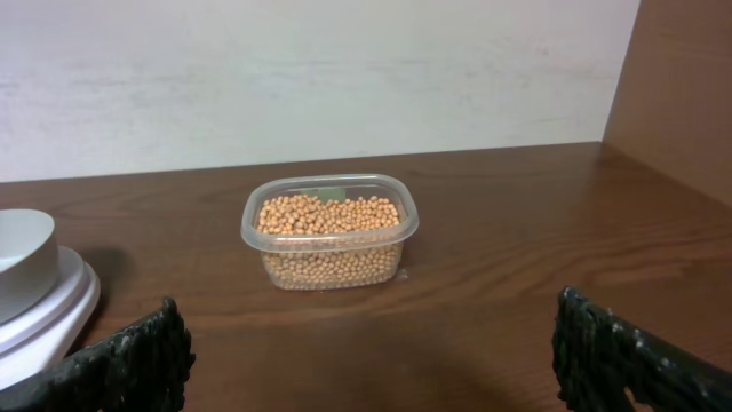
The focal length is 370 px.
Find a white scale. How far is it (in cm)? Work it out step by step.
Pixel: (39, 333)
Opposite edges: (25, 311), (70, 345)
Apparent span = √((70 - 25)² + (345 - 311)²) = 56 px
Physical span ≈ 4.1 cm
Distance from the camera = focal length · physical span / apparent span = 370 · 4.1 / 56 = 27.1 cm
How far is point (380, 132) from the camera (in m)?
0.626
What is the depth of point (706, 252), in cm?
40.7
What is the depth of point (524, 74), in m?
0.625
